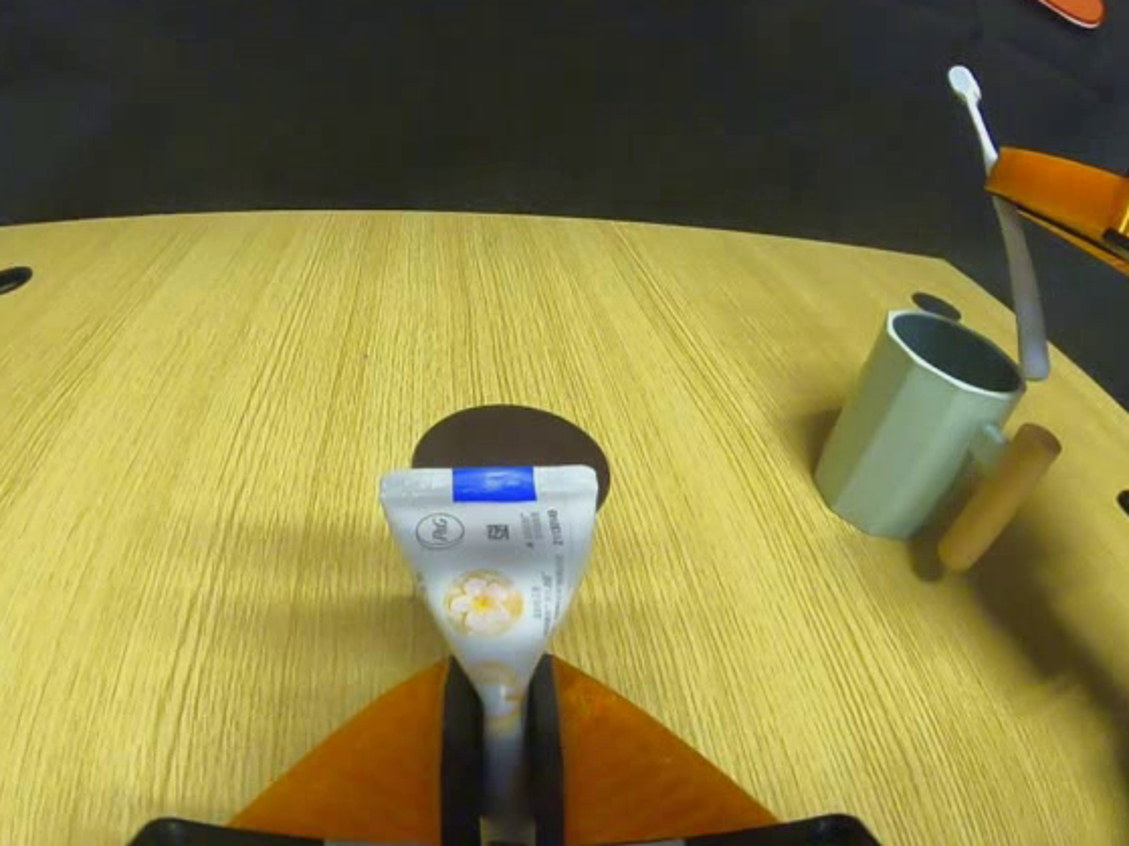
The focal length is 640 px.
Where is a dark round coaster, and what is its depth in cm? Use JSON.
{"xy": [503, 435], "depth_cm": 32.2}
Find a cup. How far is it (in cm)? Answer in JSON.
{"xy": [926, 461], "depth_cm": 24.7}
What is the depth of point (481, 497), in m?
0.13
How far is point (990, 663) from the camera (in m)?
0.21
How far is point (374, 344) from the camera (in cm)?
39.2
